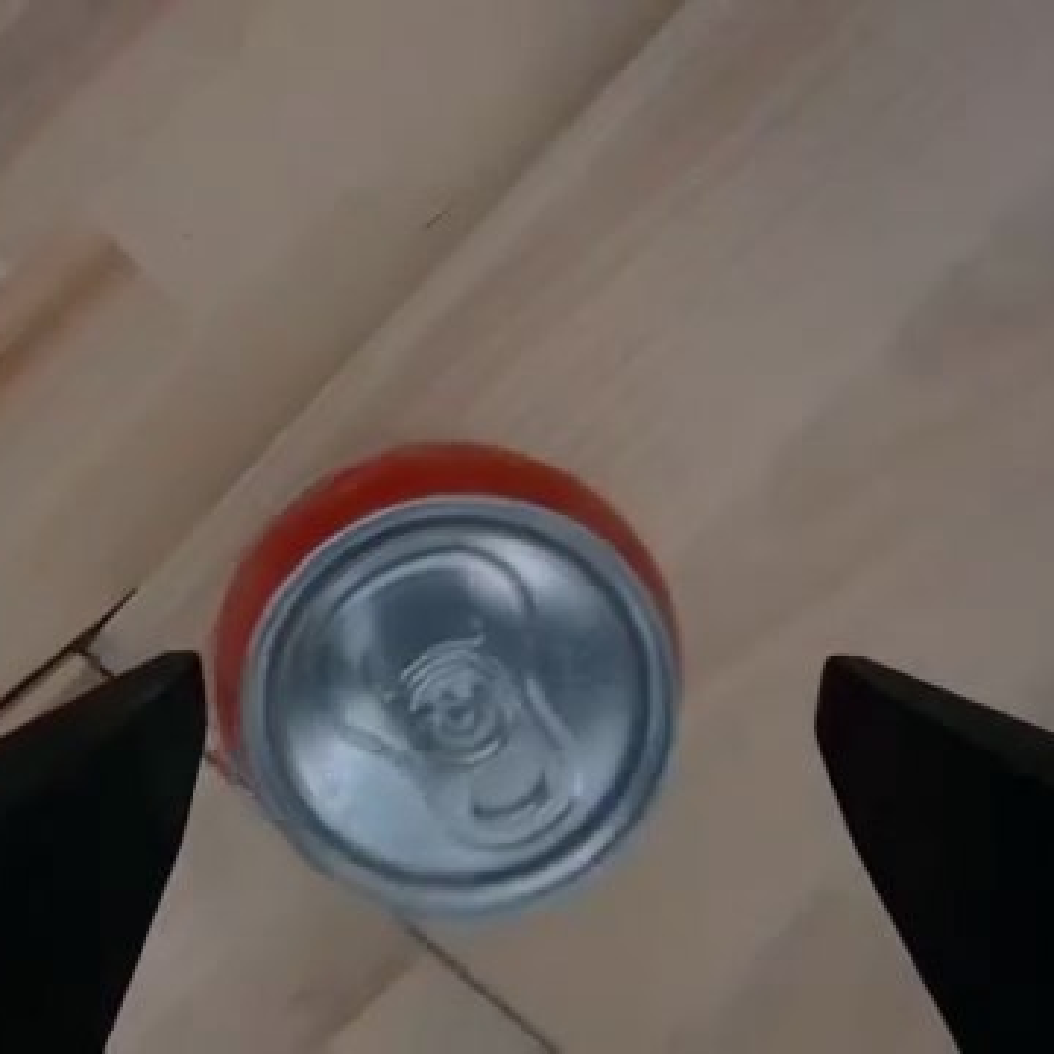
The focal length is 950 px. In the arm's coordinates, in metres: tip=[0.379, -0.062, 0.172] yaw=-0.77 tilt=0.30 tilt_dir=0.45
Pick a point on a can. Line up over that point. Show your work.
Can: pixel (458, 689)
Spot straight below the gripper: (508, 684)
Gap right in the image ≈ -0.006 m
Gap up in the image ≈ 0.000 m
Image right, in the arm's axes = (cos(yaw), sin(yaw)) = (cos(-0.77), sin(-0.77)) = (0.718, -0.696)
Image up, in the arm's axes = (-sin(yaw), cos(yaw)) = (0.696, 0.718)
Move = gap right × image right + gap up × image up = -0.006 × (0.718, -0.696) + 0.000 × (0.696, 0.718) = (-0.004, 0.004) m
Target = tip + move = (0.379, -0.062) + (-0.004, 0.004) = (0.375, -0.058) m
Length of the move = √((-0.004)² + 0.004²) = 0.006 m
Lined up already (within 0.02 m)? 0.006 < 0.02, so yes
